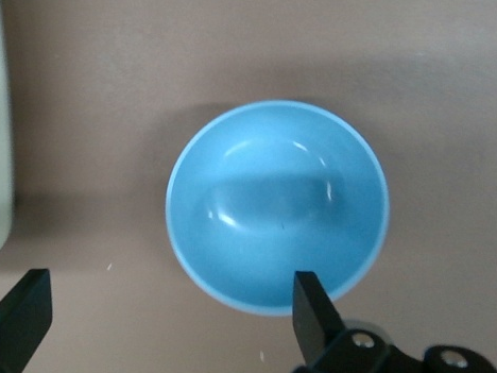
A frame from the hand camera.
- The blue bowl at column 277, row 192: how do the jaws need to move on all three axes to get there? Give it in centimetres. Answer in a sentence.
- Your fingertips get to the blue bowl if you move the hand 6.7 cm right, 1.3 cm up and 13.0 cm forward.
